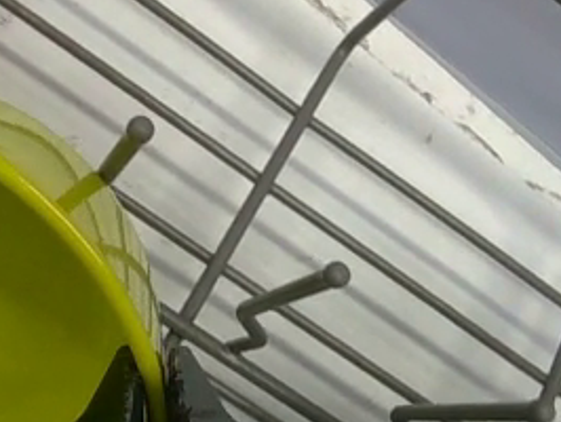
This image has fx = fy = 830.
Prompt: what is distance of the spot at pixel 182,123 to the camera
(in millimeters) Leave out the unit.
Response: 258

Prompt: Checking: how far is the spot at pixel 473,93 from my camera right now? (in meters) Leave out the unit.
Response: 0.316

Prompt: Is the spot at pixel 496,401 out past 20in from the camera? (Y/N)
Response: N

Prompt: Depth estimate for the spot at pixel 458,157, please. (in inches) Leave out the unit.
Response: 12.0

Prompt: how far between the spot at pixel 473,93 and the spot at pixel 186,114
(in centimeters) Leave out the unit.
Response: 11.2

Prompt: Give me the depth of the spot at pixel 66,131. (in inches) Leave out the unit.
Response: 9.8

